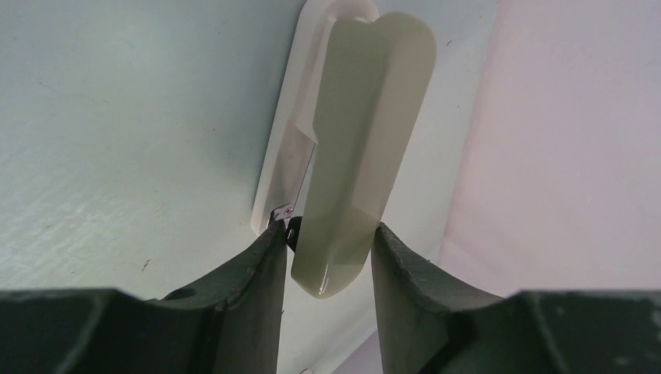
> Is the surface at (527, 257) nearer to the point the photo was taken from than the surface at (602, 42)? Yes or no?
No.
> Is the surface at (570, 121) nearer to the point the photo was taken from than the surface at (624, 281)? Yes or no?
Yes.
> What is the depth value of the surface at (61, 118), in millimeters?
74
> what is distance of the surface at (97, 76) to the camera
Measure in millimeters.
73
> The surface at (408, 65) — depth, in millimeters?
87
